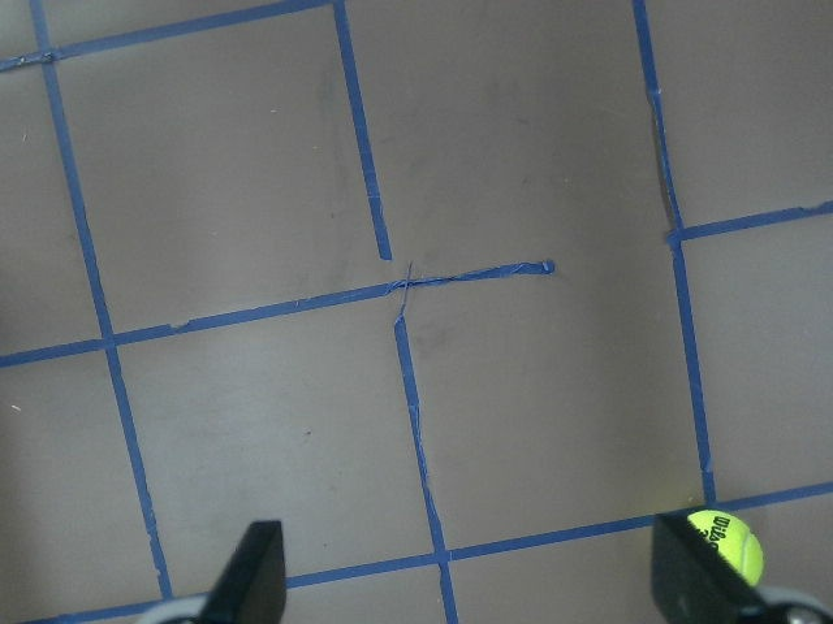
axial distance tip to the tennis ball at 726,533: 306 mm
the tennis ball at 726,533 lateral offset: 229 mm to the right
